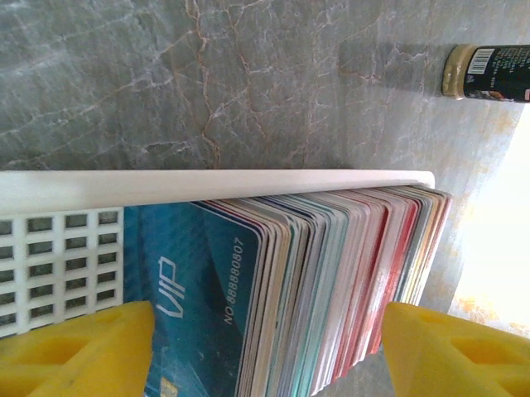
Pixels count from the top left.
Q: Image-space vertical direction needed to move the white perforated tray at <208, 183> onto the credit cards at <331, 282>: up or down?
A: Down
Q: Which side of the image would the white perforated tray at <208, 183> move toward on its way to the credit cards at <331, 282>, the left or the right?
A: Right
